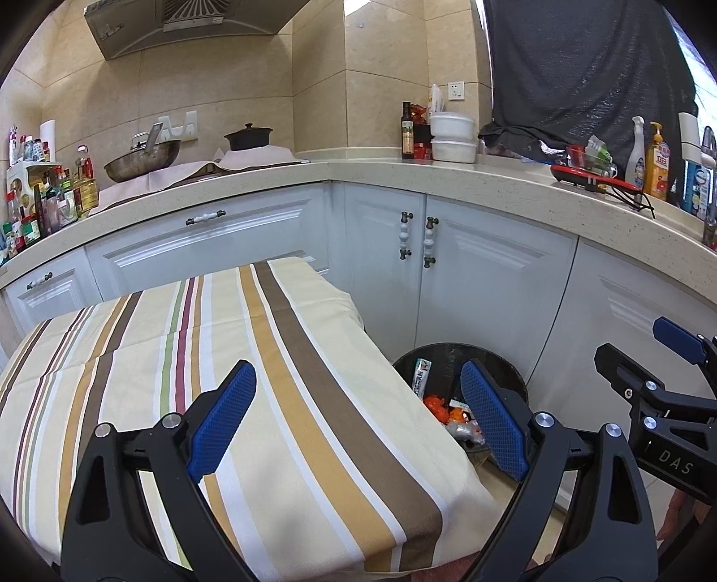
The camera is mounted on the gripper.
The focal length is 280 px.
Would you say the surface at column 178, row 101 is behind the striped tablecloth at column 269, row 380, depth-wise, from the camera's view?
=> yes
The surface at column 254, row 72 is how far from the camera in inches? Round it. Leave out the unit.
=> 38
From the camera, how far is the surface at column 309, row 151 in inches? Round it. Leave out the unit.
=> 44
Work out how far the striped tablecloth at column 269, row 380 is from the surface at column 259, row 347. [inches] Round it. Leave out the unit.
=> 2
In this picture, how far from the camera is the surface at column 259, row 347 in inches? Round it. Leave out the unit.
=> 12
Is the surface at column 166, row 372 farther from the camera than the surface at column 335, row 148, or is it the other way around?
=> surface at column 335, row 148
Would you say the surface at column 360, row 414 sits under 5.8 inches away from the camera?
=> no
